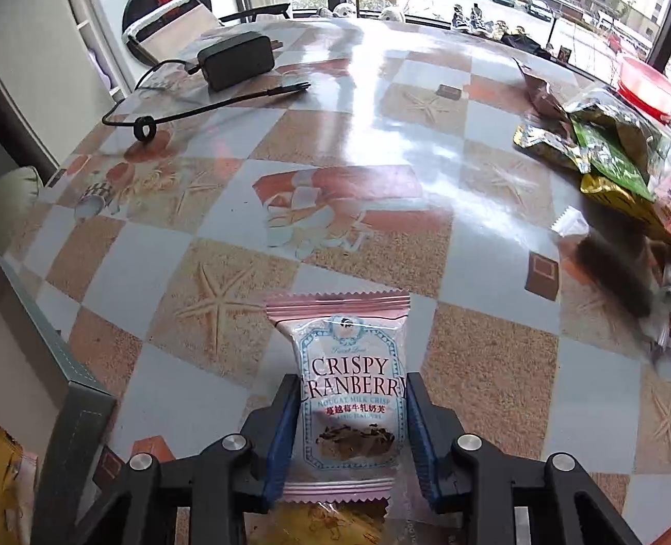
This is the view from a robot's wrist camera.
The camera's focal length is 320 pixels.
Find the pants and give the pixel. not in the image
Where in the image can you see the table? (401, 119)
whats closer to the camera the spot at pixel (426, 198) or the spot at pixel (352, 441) the spot at pixel (352, 441)
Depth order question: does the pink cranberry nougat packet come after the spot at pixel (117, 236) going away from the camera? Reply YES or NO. NO
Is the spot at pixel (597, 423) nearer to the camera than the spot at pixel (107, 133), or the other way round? the spot at pixel (597, 423)
